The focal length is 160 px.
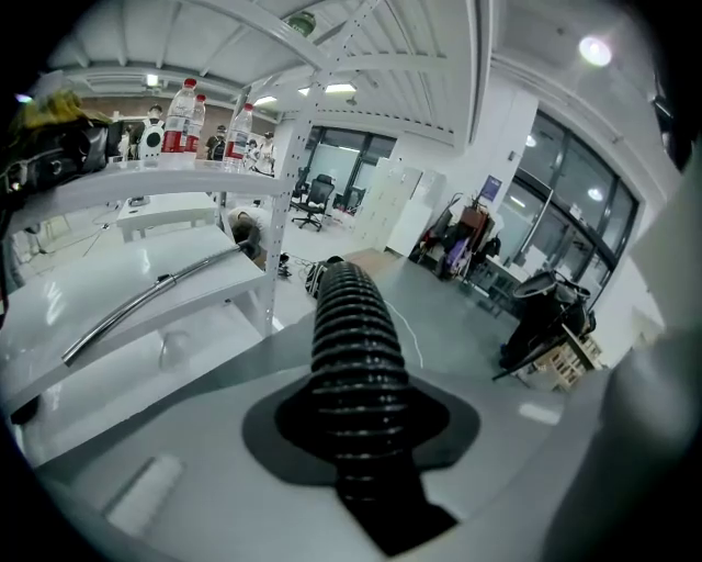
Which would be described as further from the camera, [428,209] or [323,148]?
[323,148]

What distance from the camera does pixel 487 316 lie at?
2.256m

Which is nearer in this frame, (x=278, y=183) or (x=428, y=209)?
(x=278, y=183)

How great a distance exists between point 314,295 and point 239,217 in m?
0.966

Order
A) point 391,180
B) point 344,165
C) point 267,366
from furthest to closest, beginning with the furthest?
1. point 344,165
2. point 391,180
3. point 267,366

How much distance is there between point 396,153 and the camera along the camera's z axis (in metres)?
2.961

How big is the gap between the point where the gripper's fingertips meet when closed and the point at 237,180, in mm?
498

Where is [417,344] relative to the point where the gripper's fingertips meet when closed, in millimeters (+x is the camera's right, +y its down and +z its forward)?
(458, 429, 1065)

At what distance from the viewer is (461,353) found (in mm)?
1261

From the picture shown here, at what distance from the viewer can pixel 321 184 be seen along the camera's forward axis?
10.429 ft

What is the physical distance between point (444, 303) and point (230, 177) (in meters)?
2.296

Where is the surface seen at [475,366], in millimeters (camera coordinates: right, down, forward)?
(1053, 754, 1179)

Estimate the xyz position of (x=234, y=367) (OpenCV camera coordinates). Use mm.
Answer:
(-540, 382, 584)

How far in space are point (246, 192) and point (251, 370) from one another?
70.4 centimetres

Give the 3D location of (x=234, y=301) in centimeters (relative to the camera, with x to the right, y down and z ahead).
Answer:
(-84.9, 14.1, 99.2)

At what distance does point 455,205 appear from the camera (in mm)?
2468

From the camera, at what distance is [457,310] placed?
6.569 feet

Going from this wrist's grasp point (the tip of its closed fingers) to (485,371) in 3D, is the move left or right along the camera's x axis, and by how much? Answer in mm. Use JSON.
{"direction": "right", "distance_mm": 1160}

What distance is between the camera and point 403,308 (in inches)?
59.60

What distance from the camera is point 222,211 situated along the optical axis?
0.753m

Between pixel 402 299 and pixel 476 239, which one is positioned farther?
pixel 476 239

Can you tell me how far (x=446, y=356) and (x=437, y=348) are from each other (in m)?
0.104

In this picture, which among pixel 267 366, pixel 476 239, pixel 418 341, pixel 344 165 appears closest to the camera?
pixel 267 366

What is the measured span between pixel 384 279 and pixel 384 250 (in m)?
1.550

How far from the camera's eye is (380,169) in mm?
2908

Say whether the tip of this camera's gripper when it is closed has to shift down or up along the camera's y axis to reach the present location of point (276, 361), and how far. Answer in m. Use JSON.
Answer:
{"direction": "down", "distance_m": 0.331}

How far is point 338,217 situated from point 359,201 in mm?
722
